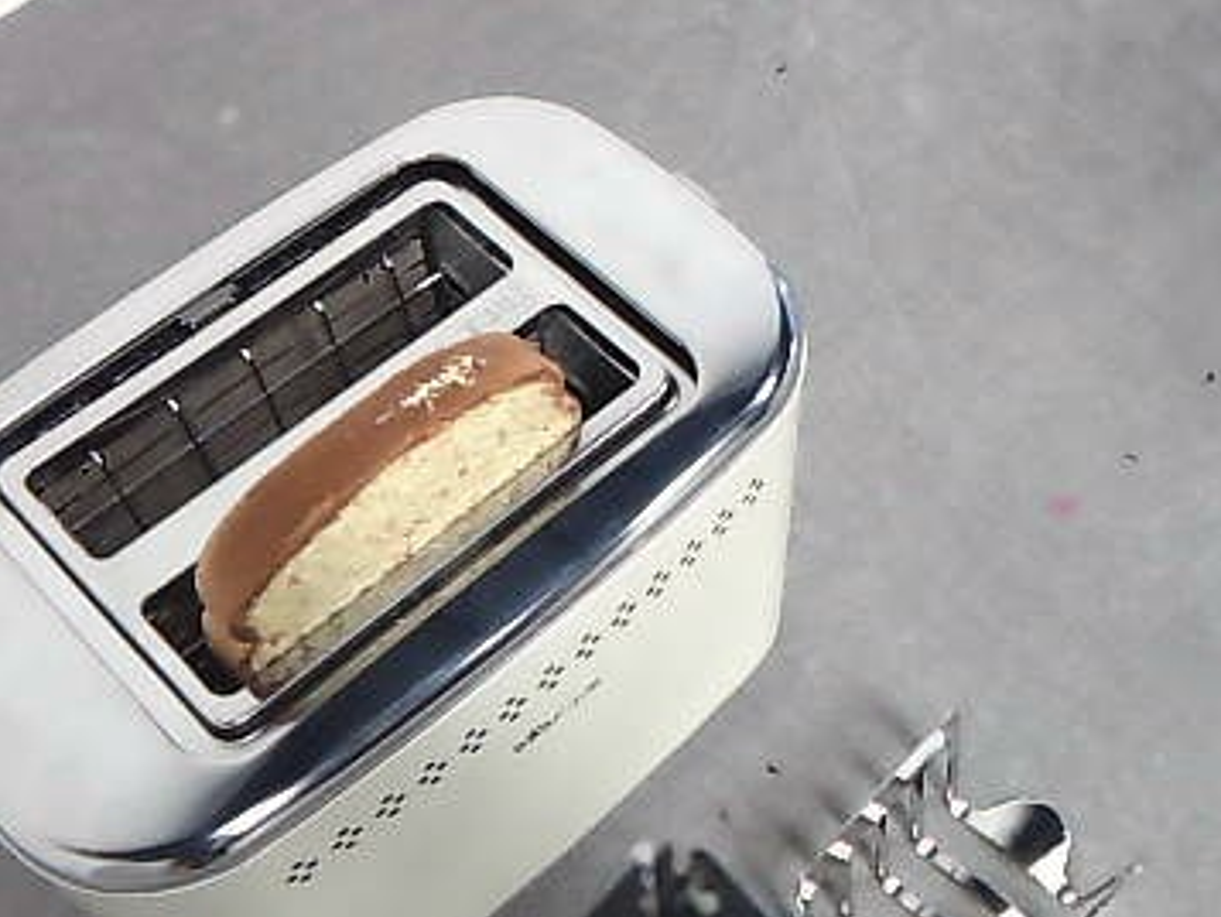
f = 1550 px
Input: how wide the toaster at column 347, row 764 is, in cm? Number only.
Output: 25.1
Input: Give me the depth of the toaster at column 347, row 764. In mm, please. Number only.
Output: 370
